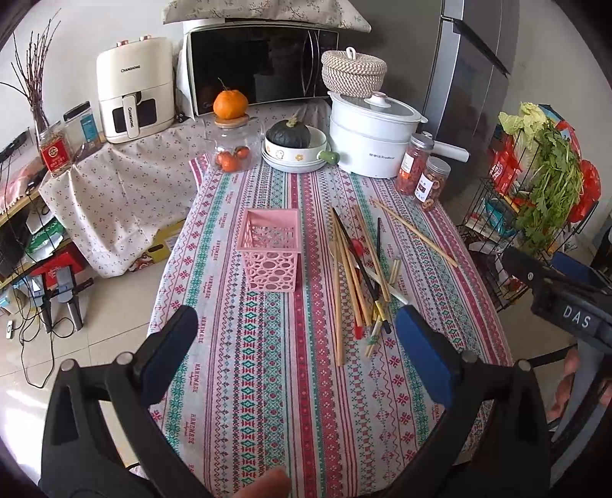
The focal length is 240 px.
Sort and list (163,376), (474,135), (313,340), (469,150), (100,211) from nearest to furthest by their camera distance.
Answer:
1. (163,376)
2. (313,340)
3. (100,211)
4. (474,135)
5. (469,150)

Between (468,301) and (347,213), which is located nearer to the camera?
(468,301)

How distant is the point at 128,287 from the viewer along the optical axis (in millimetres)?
639

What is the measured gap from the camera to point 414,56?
490mm

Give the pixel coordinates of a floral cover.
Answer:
(267, 11)

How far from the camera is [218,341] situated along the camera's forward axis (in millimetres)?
279

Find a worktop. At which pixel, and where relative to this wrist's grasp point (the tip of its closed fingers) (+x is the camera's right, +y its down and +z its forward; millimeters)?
(268, 402), offset (-32, 156, 99)

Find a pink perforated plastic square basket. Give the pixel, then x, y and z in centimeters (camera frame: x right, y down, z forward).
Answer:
(272,249), at (-2.6, 0.9, 26.3)

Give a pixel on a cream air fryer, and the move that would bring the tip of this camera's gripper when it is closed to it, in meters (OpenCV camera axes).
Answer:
(132,88), offset (-0.411, -0.418, 0.260)

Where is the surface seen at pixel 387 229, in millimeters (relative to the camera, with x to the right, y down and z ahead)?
(180, -22, 437)

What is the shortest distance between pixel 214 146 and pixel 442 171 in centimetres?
49.9

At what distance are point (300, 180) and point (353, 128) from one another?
0.171 metres

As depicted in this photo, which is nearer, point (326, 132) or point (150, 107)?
point (150, 107)

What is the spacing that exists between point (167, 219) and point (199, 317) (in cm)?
46.9

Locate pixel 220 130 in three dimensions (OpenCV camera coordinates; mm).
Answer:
(-172, -252, 477)

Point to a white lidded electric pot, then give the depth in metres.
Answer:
(369,134), 0.453 metres

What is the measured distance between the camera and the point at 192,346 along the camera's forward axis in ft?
0.883

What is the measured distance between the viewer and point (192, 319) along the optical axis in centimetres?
9.8

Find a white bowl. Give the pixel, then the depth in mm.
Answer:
(294, 154), 490 mm

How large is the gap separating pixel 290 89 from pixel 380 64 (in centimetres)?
28.9

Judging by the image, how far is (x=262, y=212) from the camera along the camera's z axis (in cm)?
31.3

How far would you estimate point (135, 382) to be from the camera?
2.18 inches

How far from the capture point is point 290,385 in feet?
0.809
